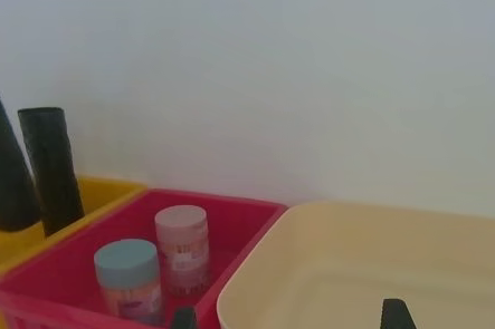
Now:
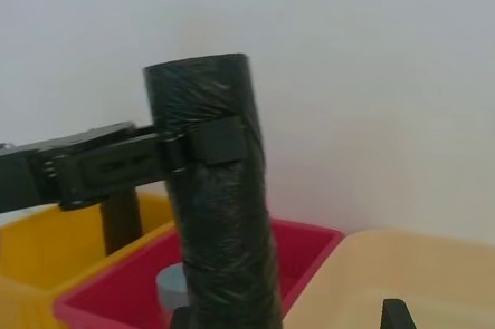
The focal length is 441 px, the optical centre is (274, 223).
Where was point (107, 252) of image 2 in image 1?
[46, 234]
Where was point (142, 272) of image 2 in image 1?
[80, 253]
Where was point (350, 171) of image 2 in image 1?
[290, 143]
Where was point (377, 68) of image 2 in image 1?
[311, 38]
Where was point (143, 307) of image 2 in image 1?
[84, 289]
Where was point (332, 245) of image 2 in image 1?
[274, 218]
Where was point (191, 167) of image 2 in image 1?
moved
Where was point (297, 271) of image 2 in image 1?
[242, 245]
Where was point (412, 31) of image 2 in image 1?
[344, 0]
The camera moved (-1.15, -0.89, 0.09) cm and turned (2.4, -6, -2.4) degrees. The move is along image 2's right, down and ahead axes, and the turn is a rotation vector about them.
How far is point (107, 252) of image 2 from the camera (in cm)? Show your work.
In image 1: (46, 234)
Lens distortion: small
Corrected for the turn = (46, 234) rotated by (-2.4, 6, 2.4) degrees = (101, 243)
Shift in y = 243 - 252 = -9 px, too small to triangulate
Estimated depth: about 53.3 cm
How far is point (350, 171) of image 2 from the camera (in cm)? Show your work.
In image 1: (290, 143)
Lens distortion: small
Corrected for the turn = (290, 143) rotated by (-2.4, 6, 2.4) degrees = (339, 163)
Shift in x = 339 - 350 = -11 px
Pixels from centre = 339 - 274 = 65 px
Depth = (focal length * move right - pixels from centre * move ahead) / shift = (441 * (-1.15) - 65 * 0.09) / (-11) = (-507.15 - 5.85) / (-11) = -513 / (-11) = 46.6 cm
